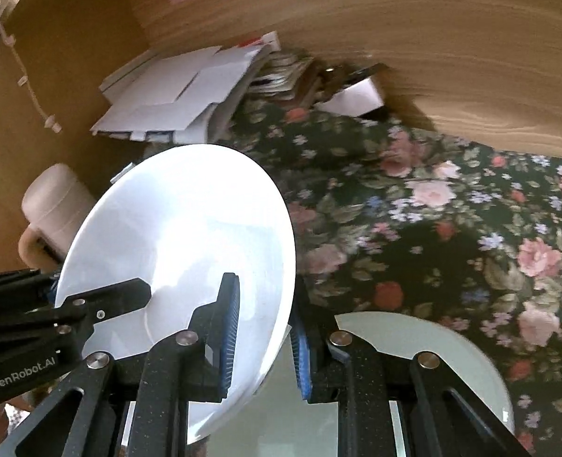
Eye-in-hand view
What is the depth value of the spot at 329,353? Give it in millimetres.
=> 79 mm
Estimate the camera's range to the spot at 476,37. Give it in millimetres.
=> 210 mm
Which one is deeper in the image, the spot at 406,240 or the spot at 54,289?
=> The spot at 406,240
